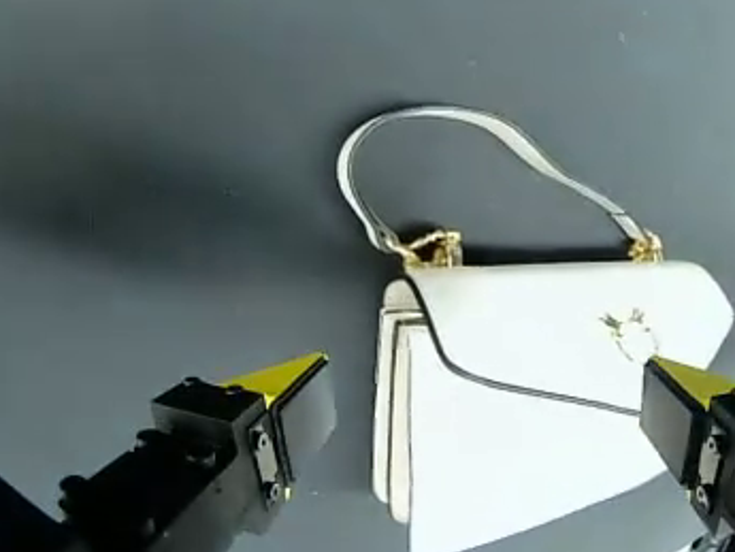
> Note to self: check how much farther the point at [537, 165] is from the camera than the bag seen at [542, 393]. Use centimeters.
7.2
> How far are the bag seen at [542, 393] and the point at [537, 165] from each other in centimeters?
13.1
> Estimate the depth separation of the point at [719, 237] relative to the strap seen at [512, 139]. Use centimeters.
6.5
> Could you check which is nearer to the camera, the point at [128, 165] or the point at [241, 423]?
point at [241, 423]
